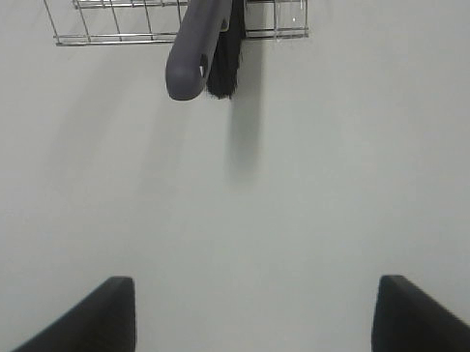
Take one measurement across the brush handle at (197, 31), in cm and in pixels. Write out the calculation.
True span ~ 2.9 cm
Opposite edges: (181, 25), (217, 39)
Span in the image = sqrt((217 - 181)**2 + (39 - 25)**2) = 39 px
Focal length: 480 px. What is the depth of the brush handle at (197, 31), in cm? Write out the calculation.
Distance from the camera = focal length * true span / span in the image = 480 * 2.9 / 39 = 35.7 cm
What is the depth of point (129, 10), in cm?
62.1
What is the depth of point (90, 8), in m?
0.625
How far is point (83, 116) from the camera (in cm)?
50.2
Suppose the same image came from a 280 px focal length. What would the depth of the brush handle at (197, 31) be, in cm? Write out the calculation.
Distance from the camera = focal length * true span / span in the image = 280 * 2.9 / 39 = 20.8 cm
